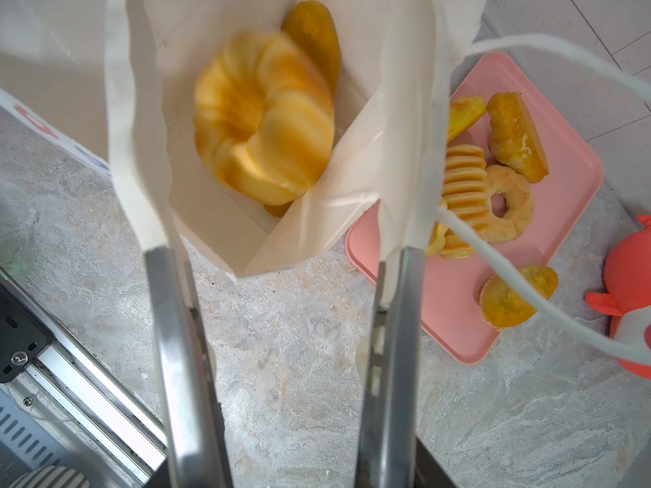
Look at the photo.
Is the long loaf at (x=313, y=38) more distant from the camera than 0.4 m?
No
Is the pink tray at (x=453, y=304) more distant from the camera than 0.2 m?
Yes
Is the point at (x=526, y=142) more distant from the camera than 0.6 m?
No
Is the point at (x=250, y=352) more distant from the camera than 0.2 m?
Yes
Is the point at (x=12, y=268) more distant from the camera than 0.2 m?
Yes
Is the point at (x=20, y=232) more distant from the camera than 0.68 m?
No
